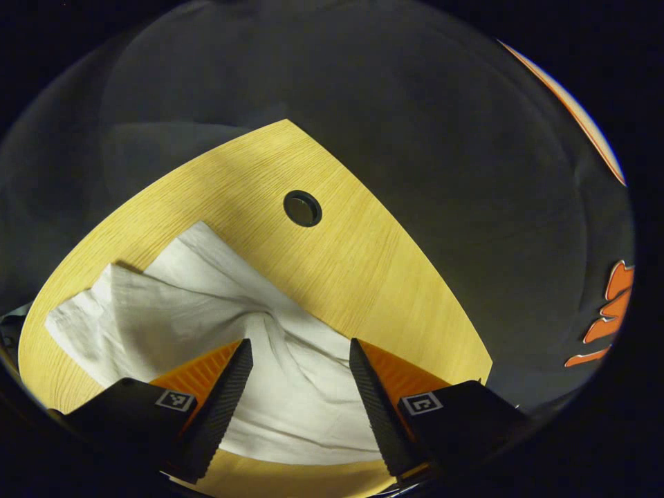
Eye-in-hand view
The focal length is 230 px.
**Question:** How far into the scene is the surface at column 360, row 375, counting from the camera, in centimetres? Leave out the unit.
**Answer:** 10.5

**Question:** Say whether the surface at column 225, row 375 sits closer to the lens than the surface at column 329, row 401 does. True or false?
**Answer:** True

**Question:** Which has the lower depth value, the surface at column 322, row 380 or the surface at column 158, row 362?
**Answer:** surface at column 158, row 362

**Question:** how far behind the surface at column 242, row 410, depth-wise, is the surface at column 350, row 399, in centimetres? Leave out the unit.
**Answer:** 6.8

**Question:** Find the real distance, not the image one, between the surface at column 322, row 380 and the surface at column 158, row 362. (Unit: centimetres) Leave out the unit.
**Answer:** 17.7

